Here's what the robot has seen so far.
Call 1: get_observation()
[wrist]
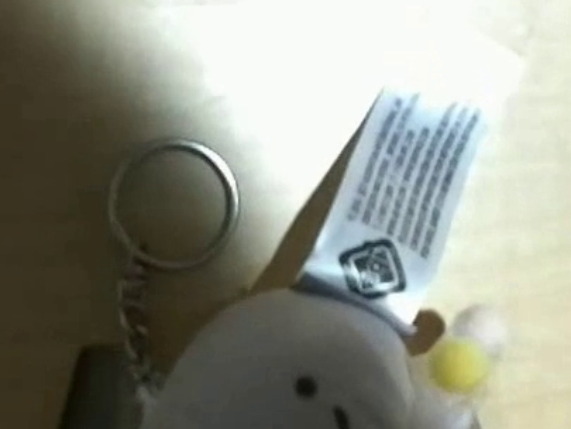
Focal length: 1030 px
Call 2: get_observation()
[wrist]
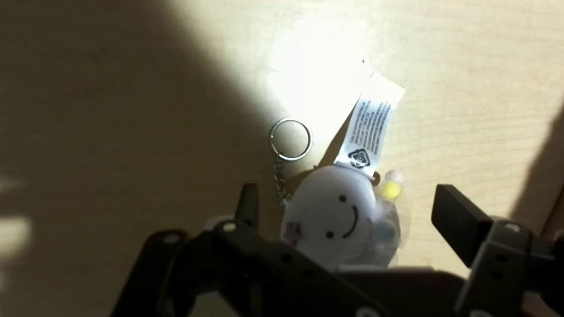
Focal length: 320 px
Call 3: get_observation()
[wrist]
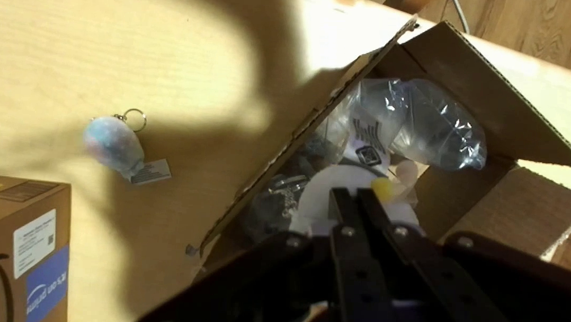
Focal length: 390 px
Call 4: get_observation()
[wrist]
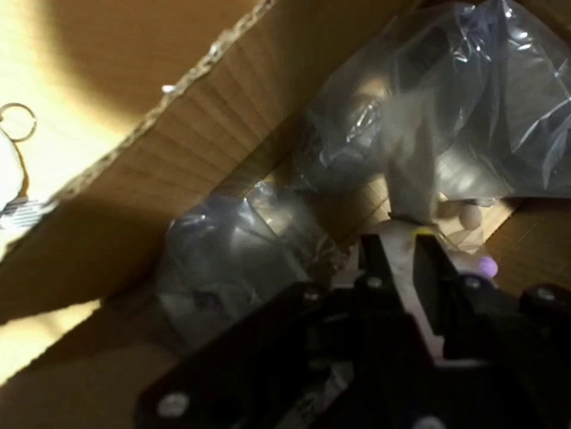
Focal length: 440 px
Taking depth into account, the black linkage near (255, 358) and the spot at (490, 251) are 26.1 centimetres apart.
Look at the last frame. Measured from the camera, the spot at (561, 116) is 18.5 centimetres away.
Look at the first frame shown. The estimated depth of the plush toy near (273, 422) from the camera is 17.4 centimetres.
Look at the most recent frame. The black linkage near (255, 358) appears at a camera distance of 9.5 centimetres.
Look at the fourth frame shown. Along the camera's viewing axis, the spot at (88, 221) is 13.4 centimetres out.
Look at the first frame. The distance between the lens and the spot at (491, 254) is 23.9 centimetres.
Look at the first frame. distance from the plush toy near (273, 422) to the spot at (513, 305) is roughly 8.7 centimetres
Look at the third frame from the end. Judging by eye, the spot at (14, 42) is 18.0 centimetres from the camera.
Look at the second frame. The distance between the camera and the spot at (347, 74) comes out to 21.3 centimetres.
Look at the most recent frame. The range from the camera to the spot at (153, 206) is 16.3 centimetres.
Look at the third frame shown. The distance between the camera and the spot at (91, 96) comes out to 46.7 centimetres.
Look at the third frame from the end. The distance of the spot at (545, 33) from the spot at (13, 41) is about 34.3 centimetres.
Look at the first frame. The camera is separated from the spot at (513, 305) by 24.0 centimetres.
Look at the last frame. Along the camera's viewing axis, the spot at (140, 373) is 17.6 centimetres out.
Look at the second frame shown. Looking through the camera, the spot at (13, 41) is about 18.0 centimetres away.
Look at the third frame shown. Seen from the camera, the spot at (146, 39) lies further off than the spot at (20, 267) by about 6.7 centimetres.
